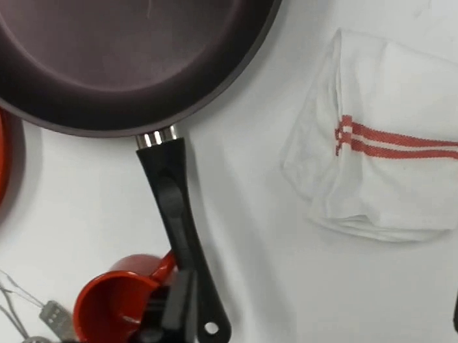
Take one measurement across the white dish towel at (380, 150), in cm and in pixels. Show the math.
True span ≈ 17.0 cm
Endpoints: (358, 234), (408, 48)
Span in pixels = √((408 − 358)² + (234 − 48)²) = 193 px
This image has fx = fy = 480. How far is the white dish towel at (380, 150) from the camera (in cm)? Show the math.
Depth = focal length × true span ÷ span in pixels = 480 × 17.0 ÷ 193 = 42.3 cm
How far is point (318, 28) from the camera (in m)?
0.43
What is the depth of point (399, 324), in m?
0.50
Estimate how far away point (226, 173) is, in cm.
46.6
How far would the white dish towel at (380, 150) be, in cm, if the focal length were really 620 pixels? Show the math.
Depth = focal length × true span ÷ span in pixels = 620 × 17.0 ÷ 193 = 54.6 cm
